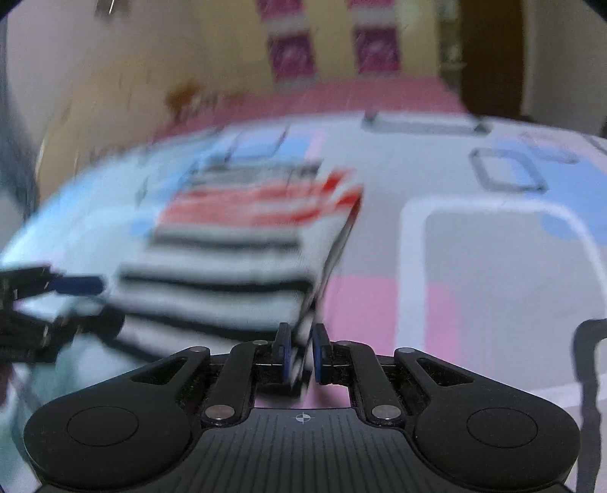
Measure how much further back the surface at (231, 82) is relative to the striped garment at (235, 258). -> 188.8 cm
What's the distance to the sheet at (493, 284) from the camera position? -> 20.2 cm
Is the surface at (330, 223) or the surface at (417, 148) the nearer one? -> the surface at (330, 223)
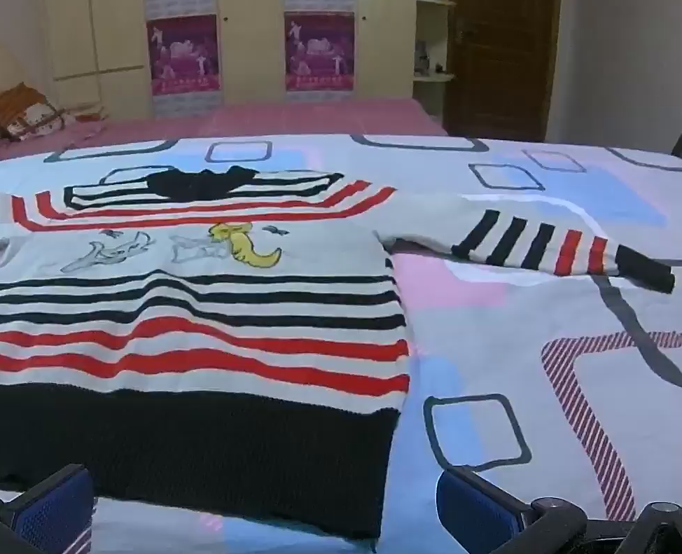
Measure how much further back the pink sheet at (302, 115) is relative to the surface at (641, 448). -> 172.4 cm
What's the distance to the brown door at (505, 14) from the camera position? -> 299.8 cm
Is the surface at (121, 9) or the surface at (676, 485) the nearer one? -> the surface at (676, 485)
